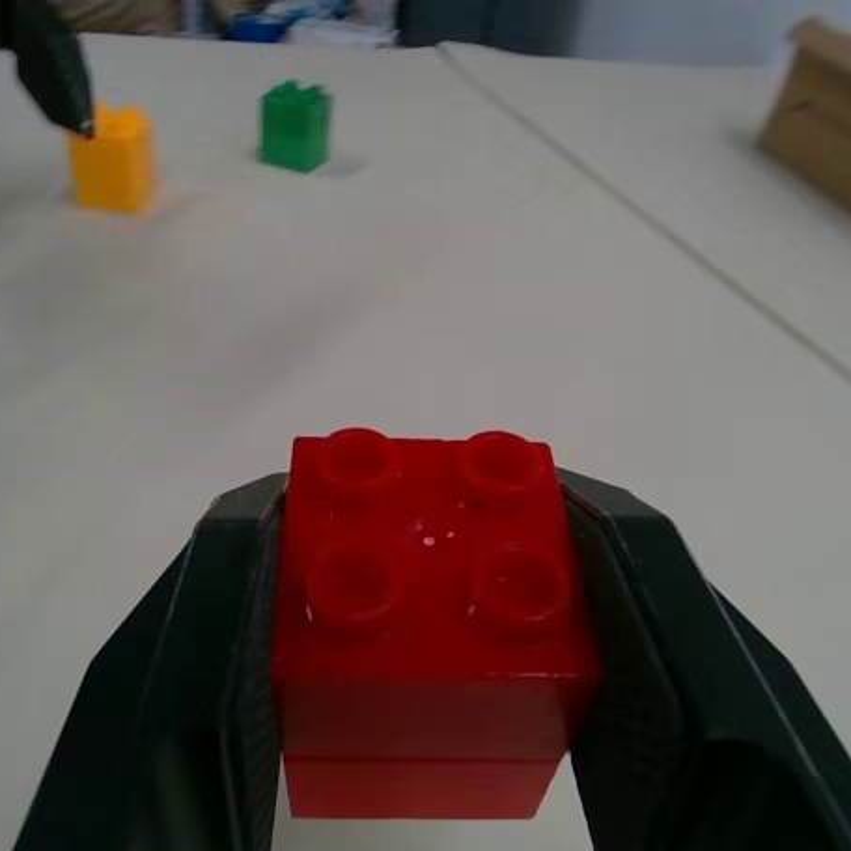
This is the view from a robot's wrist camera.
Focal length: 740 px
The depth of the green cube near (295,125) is 0.41 m.
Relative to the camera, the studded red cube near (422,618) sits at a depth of 0.07 m.
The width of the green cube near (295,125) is 0.04 m.
